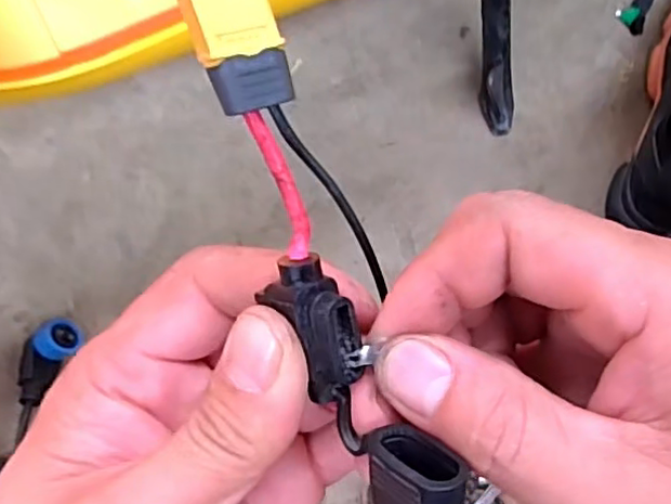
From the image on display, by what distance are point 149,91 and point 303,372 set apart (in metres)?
0.59

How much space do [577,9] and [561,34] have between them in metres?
0.03

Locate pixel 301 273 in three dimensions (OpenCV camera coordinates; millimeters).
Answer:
(-6, 5, 150)

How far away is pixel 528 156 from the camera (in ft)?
2.13

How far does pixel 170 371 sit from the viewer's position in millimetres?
175

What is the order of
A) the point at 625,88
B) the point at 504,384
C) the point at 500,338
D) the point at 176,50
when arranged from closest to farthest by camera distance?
the point at 504,384, the point at 500,338, the point at 176,50, the point at 625,88

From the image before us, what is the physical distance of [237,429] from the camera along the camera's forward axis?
0.15 m

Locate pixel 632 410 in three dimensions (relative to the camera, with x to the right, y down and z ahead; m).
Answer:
(0.061, 0.033, 0.128)

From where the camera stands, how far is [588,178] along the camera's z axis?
2.107 ft

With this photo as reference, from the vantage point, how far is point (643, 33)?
0.66m

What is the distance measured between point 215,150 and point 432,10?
0.820ft

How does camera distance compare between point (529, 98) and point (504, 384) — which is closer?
point (504, 384)

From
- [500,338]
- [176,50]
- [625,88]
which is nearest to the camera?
[500,338]

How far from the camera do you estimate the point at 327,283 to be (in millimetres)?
153

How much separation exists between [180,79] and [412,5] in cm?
23.1

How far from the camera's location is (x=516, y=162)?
0.65m

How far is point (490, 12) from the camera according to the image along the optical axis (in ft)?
1.98

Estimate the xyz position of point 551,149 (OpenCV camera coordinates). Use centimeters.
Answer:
(21.5, -10.2, 65.1)

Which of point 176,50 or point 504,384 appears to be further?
point 176,50

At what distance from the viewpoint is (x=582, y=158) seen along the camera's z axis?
649 millimetres

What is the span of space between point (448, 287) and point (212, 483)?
6.5cm

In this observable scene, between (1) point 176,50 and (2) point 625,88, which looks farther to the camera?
(2) point 625,88

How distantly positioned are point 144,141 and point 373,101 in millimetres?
212
